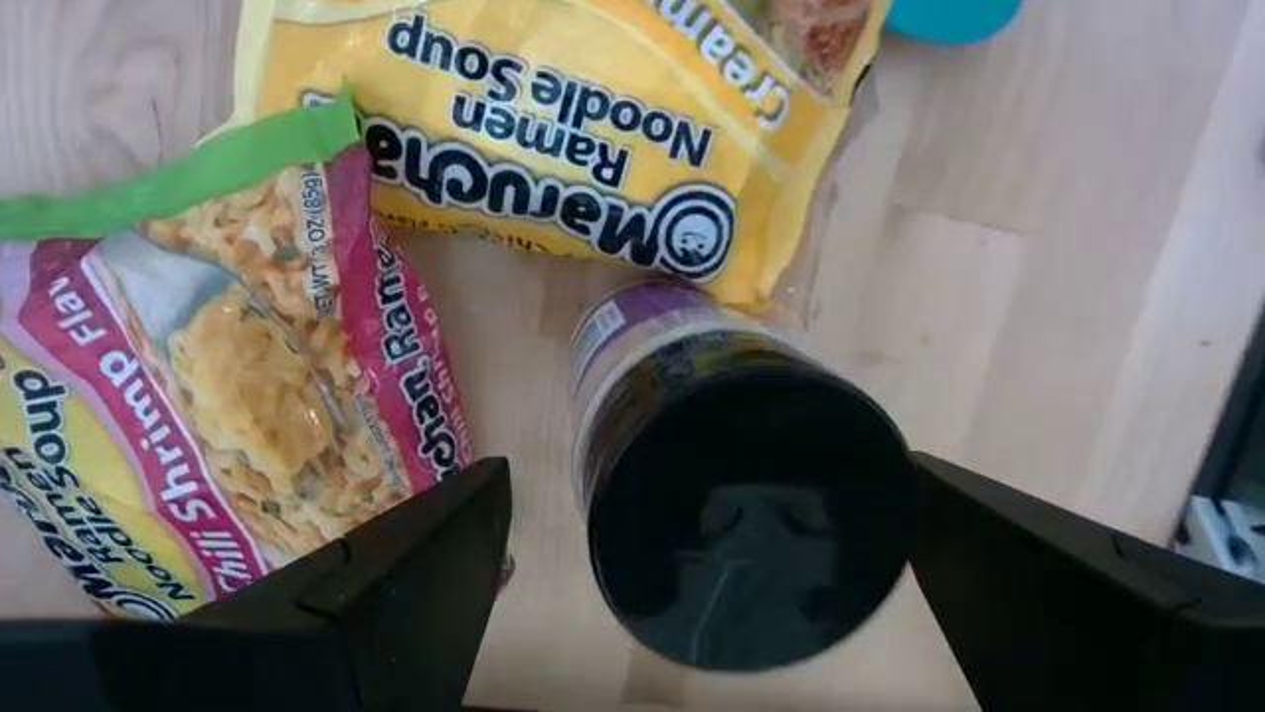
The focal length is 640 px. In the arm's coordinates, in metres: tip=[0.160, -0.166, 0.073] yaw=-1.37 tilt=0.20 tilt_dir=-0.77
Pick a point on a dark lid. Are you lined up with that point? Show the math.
Dark lid: at (736, 485)
Going straight down, the gripper lands at: (696, 473)
Error right in the image ~ 0.000 m
Error up in the image ~ 0.007 m
Image right, in the arm's axes = (cos(yaw), sin(yaw)) = (cos(-1.37), sin(-1.37)) = (0.199, -0.980)
Image up, in the arm's axes = (-sin(yaw), cos(yaw)) = (0.980, 0.199)
Move = error right * image right + error up * image up = 0.000 * (0.199, -0.980) + 0.007 * (0.980, 0.199) = (0.007, 0.001) m
Goal = tip + move = (0.160, -0.166) + (0.007, 0.001) = (0.167, -0.165) m
Length of the move = sqrt(0.007**2 + 0.001**2) = 0.007 m
Lined up (within 0.02 m)? 0.007 < 0.02, so yes
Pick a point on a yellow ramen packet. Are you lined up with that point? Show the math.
Yellow ramen packet: at (591, 121)
Going straight down, the gripper lands at: (696, 473)
Error right in the image ~ -0.012 m
Error up in the image ~ 0.063 m
Image right, in the arm's axes = (cos(yaw), sin(yaw)) = (cos(-1.37), sin(-1.37)) = (0.199, -0.980)
Image up, in the arm's axes = (-sin(yaw), cos(yaw)) = (0.980, 0.199)
Move = error right * image right + error up * image up = -0.012 * (0.199, -0.980) + 0.063 * (0.980, 0.199) = (0.059, 0.024) m
Goal = tip + move = (0.160, -0.166) + (0.059, 0.024) = (0.219, -0.142) m
Length of the move = sqrt(0.059**2 + 0.024**2) = 0.064 m
Lined up (within 0.02 m)? 0.064 >= 0.02, so no
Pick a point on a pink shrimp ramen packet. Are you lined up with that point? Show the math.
Pink shrimp ramen packet: at (218, 396)
Going straight down, the gripper lands at: (696, 473)
Error right in the image ~ -0.094 m
Error up in the image ~ 0.006 m
Image right, in the arm's axes = (cos(yaw), sin(yaw)) = (cos(-1.37), sin(-1.37)) = (0.199, -0.980)
Image up, in the arm's axes = (-sin(yaw), cos(yaw)) = (0.980, 0.199)
Move = error right * image right + error up * image up = -0.094 * (0.199, -0.980) + 0.006 * (0.980, 0.199) = (-0.013, 0.093) m
Goal = tip + move = (0.160, -0.166) + (-0.013, 0.093) = (0.147, -0.073) m
Length of the move = sqrt((-0.013)**2 + 0.093**2) = 0.094 m
Lined up (within 0.02 m)? 0.094 >= 0.02, so no
